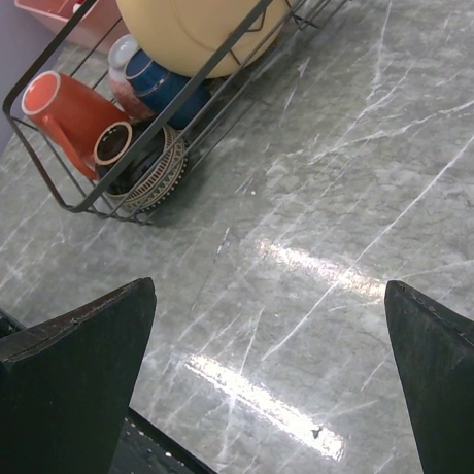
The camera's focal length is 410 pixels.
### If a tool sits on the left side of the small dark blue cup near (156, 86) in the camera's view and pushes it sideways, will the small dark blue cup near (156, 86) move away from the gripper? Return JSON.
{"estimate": "no"}

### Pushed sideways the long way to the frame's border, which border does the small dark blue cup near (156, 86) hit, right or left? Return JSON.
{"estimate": "right"}

